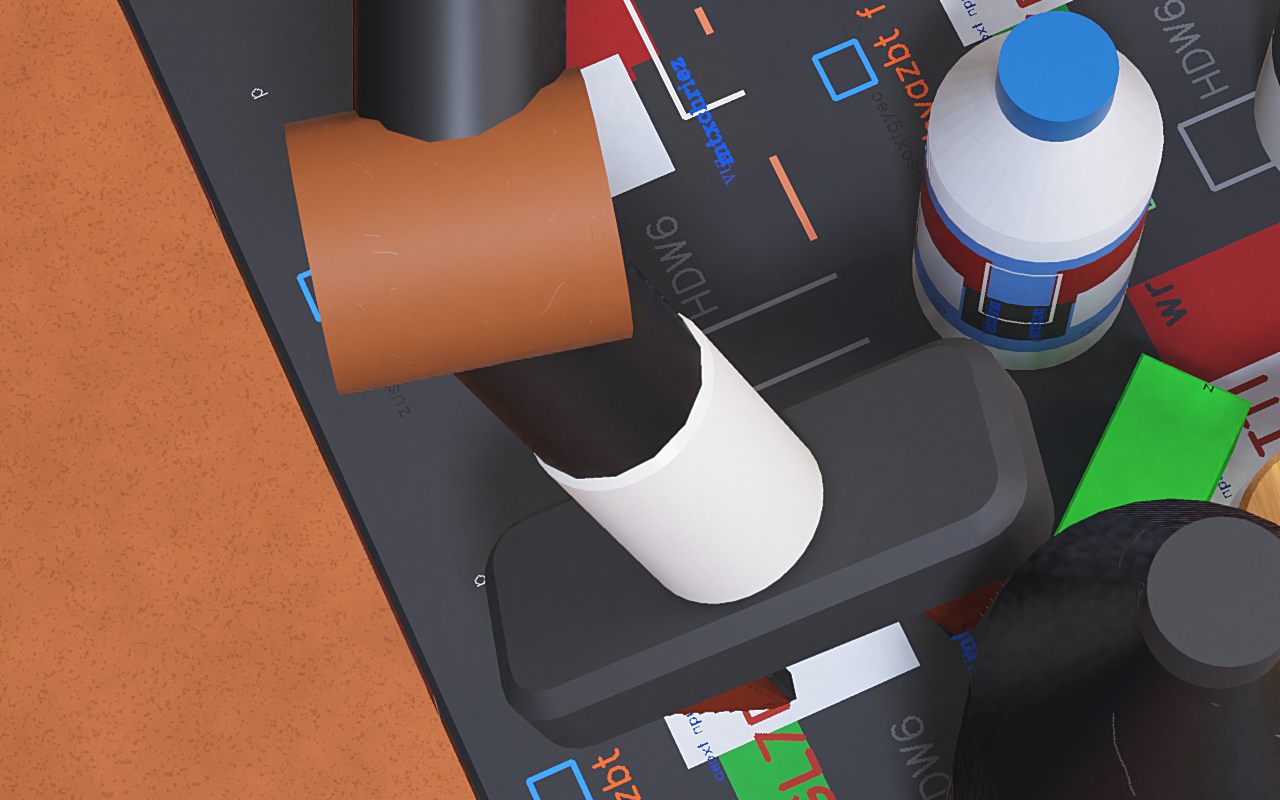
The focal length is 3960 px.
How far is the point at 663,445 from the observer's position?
33.52 inches

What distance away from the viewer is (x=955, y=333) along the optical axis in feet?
3.599

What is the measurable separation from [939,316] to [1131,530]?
0.280m

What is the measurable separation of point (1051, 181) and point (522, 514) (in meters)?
0.186

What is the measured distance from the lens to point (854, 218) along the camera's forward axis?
112.1 cm

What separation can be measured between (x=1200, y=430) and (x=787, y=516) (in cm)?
20.3

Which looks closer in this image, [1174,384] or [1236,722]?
[1236,722]

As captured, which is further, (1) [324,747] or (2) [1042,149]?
(1) [324,747]

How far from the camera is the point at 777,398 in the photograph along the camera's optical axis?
1103 millimetres

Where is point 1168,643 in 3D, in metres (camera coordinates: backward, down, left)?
(-0.757, 0.047, -0.101)

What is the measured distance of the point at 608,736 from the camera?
3.041ft

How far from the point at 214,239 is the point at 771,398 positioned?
90.3cm

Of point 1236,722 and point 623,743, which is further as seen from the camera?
point 623,743

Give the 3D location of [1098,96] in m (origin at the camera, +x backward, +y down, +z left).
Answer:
(-0.980, -0.075, -0.113)

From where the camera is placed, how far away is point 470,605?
1085 millimetres

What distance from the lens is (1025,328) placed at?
107.3cm

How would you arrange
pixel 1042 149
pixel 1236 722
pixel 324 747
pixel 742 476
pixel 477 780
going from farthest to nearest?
pixel 324 747
pixel 477 780
pixel 1042 149
pixel 742 476
pixel 1236 722

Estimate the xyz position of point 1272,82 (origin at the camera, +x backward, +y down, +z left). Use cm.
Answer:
(-109.5, -8.8, -17.5)

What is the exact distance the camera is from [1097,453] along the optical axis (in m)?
1.052

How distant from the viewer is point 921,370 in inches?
35.84

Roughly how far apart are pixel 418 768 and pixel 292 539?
130 mm

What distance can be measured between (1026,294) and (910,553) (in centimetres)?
17.6

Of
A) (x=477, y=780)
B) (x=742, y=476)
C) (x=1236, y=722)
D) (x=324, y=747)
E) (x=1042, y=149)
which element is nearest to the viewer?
(x=1236, y=722)
